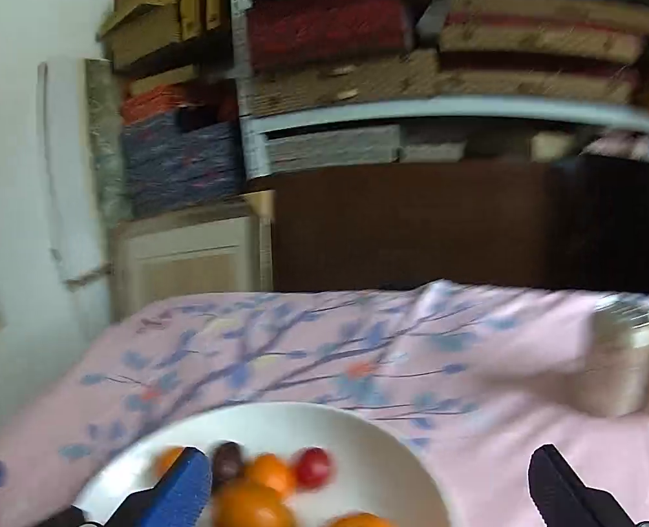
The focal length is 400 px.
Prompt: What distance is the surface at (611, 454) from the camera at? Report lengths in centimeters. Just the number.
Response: 21.2

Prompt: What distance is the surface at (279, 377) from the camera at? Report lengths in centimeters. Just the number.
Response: 39.1

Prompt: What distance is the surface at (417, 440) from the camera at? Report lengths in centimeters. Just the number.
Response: 27.5

